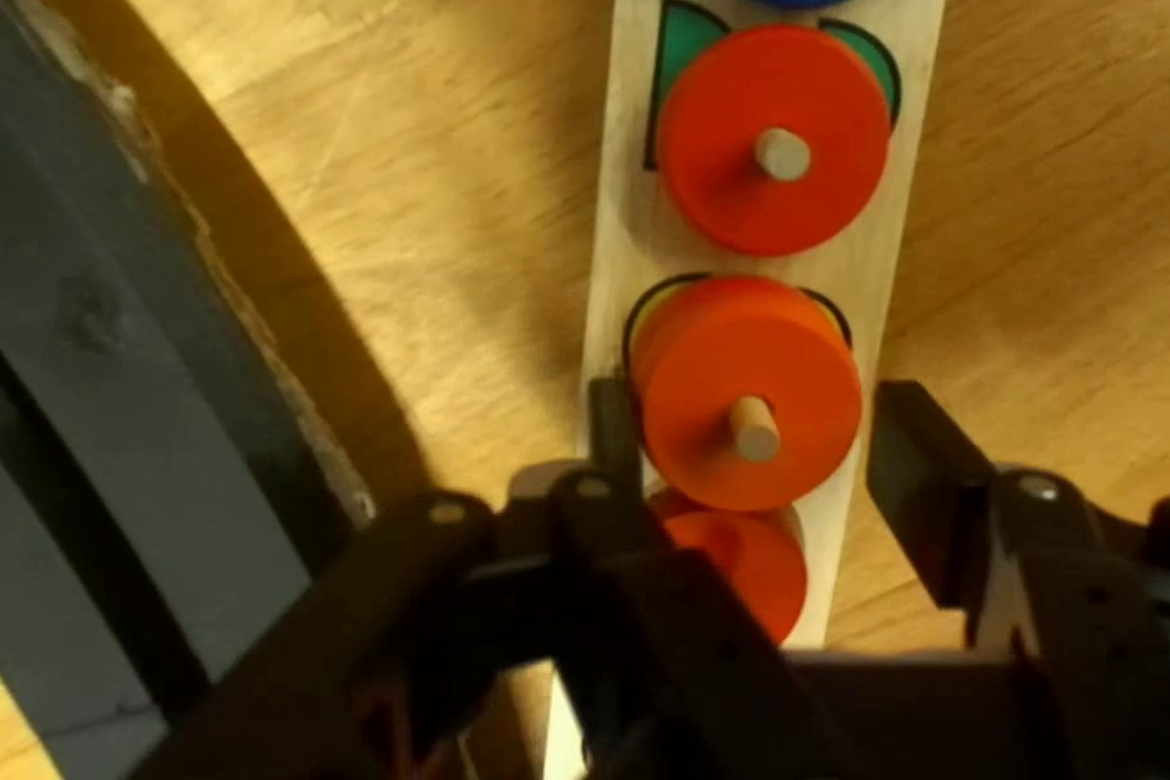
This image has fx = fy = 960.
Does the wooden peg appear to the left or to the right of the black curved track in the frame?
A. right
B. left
A.
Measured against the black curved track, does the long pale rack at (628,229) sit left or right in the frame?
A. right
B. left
A.
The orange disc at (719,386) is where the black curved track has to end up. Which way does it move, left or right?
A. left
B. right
B.
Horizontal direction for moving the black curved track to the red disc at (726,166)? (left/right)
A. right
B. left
A.
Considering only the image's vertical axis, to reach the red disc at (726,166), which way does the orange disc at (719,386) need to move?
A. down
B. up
B.
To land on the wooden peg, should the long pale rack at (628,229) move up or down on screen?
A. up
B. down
B.
